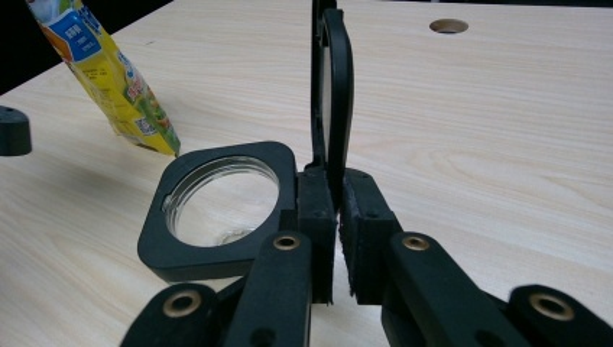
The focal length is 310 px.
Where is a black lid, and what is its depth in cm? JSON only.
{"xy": [16, 140], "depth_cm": 17.4}
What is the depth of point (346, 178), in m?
0.10
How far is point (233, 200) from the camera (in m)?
0.26
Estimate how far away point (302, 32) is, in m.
0.46
